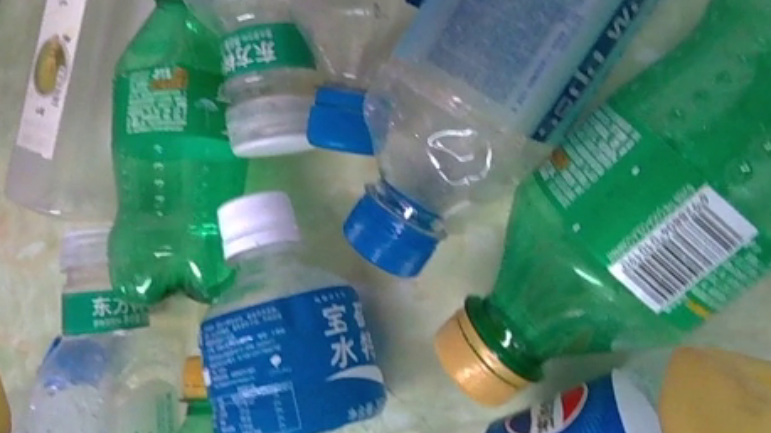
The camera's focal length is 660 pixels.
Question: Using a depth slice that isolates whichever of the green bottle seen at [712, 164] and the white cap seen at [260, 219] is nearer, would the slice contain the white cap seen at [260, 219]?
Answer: no

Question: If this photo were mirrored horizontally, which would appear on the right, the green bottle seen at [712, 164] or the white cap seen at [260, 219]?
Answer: the white cap

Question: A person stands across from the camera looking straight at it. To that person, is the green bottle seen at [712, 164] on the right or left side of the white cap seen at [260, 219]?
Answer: left

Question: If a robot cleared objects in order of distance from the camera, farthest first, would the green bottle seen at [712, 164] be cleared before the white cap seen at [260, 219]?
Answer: no

